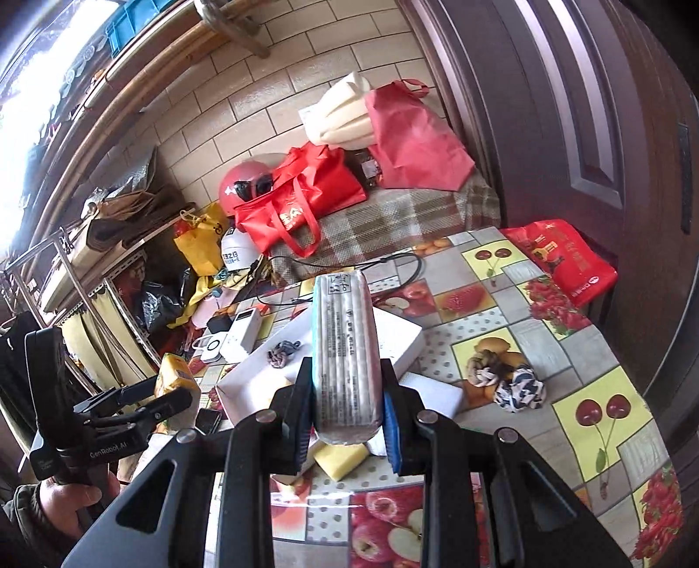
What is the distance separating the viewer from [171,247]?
1.106 metres

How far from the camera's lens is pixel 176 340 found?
1.128 meters

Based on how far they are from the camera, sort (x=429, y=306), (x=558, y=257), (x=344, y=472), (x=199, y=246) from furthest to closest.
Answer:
(x=199, y=246) → (x=558, y=257) → (x=429, y=306) → (x=344, y=472)

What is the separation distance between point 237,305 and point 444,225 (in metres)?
0.661

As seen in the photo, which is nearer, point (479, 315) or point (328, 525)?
point (328, 525)

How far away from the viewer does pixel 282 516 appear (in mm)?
245

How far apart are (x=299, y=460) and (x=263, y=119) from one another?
3.783 ft

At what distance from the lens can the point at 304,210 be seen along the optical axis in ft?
2.343

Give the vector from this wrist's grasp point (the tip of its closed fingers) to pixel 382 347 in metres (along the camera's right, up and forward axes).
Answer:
(0.057, -0.048, 0.306)

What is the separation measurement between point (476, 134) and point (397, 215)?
371 mm

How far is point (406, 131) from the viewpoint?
2.025 ft

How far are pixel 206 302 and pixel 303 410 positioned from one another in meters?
1.073

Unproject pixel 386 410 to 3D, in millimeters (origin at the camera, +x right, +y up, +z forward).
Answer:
(13, -40, 87)

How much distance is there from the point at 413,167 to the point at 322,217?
0.995 ft

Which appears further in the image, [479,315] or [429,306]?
[429,306]

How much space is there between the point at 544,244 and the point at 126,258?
1.606 metres

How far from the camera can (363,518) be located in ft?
0.726

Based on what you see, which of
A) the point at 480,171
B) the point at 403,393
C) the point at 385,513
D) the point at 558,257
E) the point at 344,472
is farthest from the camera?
the point at 480,171

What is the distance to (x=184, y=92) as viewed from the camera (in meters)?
0.770

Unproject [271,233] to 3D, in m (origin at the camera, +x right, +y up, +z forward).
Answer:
(-0.230, 0.186, 0.773)

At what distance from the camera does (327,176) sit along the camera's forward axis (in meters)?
0.711

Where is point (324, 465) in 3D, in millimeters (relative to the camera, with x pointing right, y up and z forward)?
(-27, -199, 271)

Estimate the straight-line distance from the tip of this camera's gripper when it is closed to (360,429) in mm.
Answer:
42

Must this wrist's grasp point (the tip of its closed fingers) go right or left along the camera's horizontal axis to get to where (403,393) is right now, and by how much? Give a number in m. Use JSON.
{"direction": "right", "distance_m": 0.019}

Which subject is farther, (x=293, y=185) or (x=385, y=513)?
(x=293, y=185)

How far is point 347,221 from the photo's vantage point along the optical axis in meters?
0.767

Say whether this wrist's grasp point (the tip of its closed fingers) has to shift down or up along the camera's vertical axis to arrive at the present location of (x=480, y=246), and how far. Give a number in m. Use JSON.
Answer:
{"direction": "up", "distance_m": 0.150}
